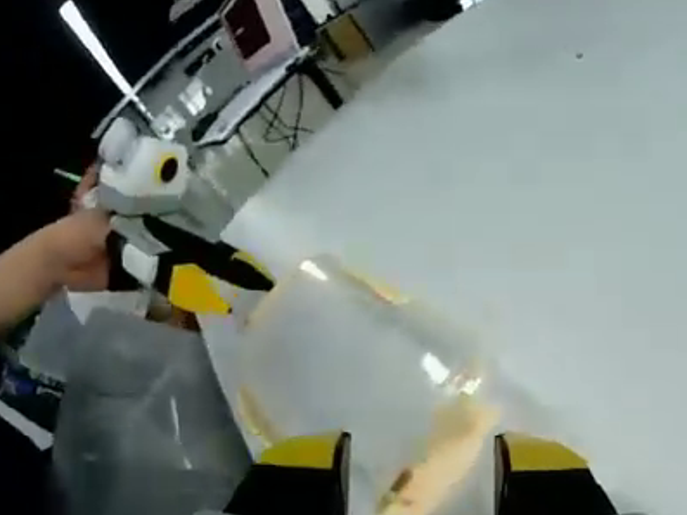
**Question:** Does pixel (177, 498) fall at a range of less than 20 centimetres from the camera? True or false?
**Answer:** False.

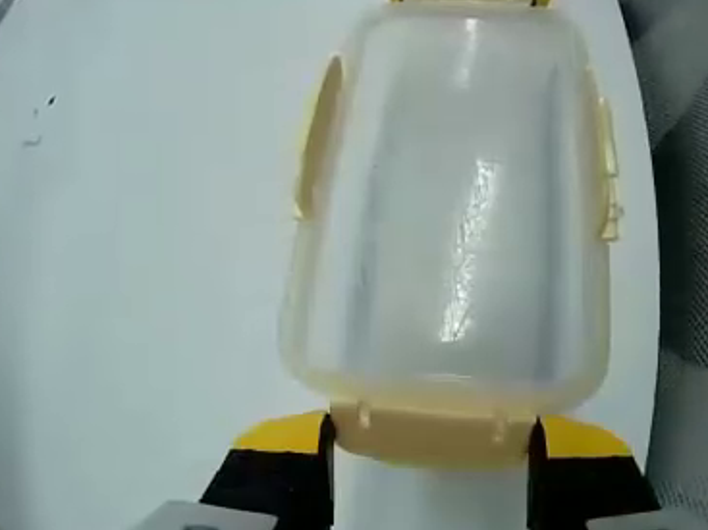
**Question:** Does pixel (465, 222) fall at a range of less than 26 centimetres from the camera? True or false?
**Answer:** True.

